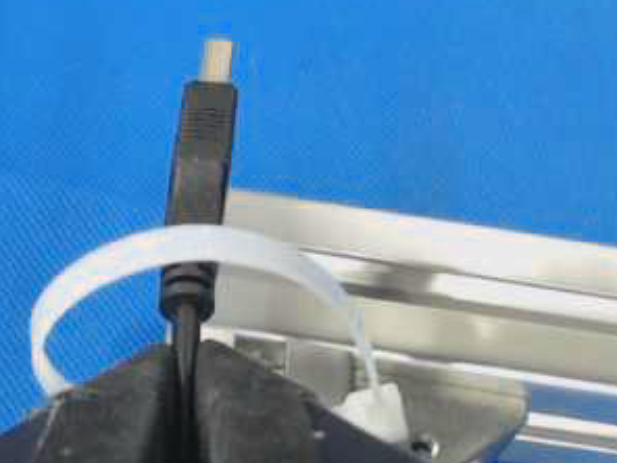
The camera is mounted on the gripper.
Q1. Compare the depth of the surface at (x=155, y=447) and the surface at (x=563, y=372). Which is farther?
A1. The surface at (x=563, y=372).

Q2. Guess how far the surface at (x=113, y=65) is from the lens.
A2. Roughly 270mm.

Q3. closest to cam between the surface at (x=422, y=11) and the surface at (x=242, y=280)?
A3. The surface at (x=242, y=280).

